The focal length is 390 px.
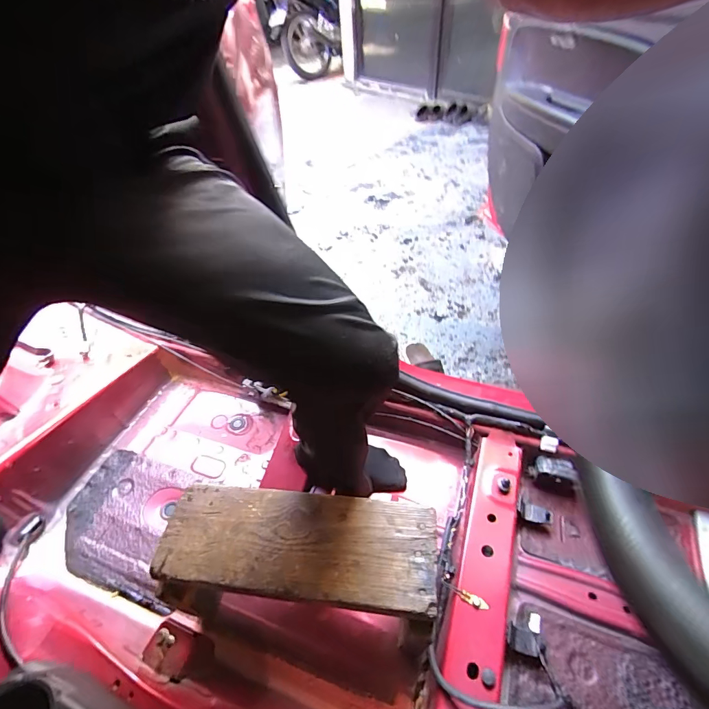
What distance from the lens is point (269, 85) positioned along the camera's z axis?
131.3cm

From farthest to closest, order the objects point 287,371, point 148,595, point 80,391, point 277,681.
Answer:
1. point 80,391
2. point 148,595
3. point 277,681
4. point 287,371

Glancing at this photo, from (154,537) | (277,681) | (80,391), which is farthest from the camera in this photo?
(80,391)

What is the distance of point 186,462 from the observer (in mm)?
866

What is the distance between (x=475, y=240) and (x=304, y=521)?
1.546 m

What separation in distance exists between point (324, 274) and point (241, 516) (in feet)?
1.343

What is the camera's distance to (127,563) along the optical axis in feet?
2.387

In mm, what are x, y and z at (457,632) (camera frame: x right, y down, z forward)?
(149, 403, 570)

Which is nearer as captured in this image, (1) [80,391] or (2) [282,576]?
(2) [282,576]

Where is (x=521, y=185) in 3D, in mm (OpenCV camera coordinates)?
(392, -397, 926)

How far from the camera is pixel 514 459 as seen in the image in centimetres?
74.0

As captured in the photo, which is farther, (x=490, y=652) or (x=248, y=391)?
(x=248, y=391)

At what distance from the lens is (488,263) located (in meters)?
1.657

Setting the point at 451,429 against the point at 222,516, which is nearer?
the point at 222,516

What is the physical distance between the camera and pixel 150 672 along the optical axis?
1.722 ft

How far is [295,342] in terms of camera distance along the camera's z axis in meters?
0.386

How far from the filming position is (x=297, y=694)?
1.890 feet

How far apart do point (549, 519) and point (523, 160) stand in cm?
78.4

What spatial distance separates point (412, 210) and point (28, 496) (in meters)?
1.867

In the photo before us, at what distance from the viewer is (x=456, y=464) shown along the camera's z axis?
0.790m

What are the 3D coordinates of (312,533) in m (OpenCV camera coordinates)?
(-0.061, 0.261, 0.573)

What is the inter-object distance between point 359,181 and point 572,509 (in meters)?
2.026

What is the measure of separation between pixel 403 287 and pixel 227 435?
967 millimetres
